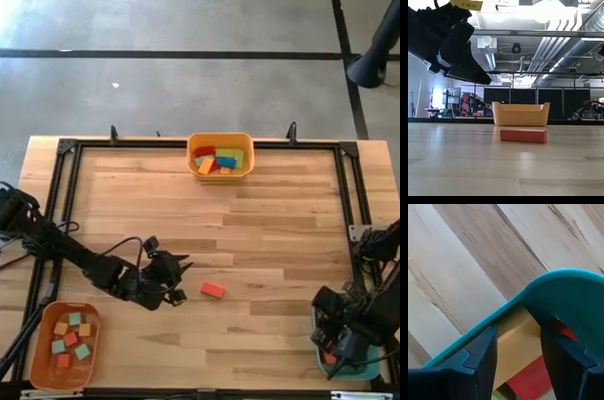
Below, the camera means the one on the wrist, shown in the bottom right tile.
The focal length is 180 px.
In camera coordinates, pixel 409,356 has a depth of 16.6 cm.
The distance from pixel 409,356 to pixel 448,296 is 6.9 cm.
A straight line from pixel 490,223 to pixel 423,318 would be 10.4 cm long.
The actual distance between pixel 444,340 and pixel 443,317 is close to 2.2 cm.
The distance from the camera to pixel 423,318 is 16.2 cm.
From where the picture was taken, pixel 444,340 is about 16.4 cm away.
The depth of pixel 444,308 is 16.1 cm.
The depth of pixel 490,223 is 15.3 cm.
